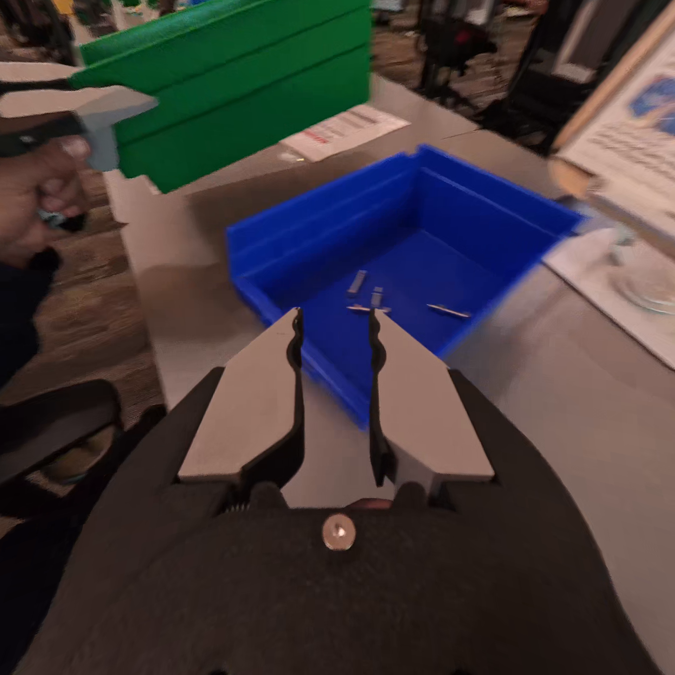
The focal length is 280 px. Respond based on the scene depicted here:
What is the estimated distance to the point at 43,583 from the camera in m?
0.234

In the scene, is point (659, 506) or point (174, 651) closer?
point (174, 651)

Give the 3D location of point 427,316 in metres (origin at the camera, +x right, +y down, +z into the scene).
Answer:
(0.107, -0.025, 0.335)

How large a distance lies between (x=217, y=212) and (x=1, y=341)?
29.6 cm

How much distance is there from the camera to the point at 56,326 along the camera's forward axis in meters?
1.227

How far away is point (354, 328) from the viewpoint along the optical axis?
1.060 feet

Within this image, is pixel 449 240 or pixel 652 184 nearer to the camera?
pixel 652 184

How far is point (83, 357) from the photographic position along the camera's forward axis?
3.775 feet

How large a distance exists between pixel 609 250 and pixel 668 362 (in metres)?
0.187

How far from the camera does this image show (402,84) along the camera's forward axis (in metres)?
3.010

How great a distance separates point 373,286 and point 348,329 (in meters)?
0.076

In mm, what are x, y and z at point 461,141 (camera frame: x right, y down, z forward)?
(263, -417, 603)

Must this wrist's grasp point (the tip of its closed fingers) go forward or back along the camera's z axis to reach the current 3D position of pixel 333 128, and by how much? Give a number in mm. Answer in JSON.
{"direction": "forward", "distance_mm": 474}

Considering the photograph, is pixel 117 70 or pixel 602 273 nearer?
pixel 117 70

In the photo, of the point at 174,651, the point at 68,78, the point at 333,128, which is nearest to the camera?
the point at 174,651

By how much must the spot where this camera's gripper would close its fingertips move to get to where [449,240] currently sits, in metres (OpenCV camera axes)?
(0.159, -0.123, 0.250)

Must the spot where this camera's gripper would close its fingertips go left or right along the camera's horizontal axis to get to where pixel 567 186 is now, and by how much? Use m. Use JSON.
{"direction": "right", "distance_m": 0.253}

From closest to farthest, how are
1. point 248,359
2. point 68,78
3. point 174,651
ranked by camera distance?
point 174,651 < point 248,359 < point 68,78

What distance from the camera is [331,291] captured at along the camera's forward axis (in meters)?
0.354

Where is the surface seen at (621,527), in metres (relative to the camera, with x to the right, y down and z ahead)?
(0.224, 0.149, 0.223)

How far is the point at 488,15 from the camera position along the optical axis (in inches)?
27.39

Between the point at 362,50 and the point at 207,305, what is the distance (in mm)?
321

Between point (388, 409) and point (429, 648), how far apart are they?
46mm

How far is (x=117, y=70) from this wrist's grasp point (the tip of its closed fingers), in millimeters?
266

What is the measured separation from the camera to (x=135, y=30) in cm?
33.3

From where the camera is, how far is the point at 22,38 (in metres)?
2.573
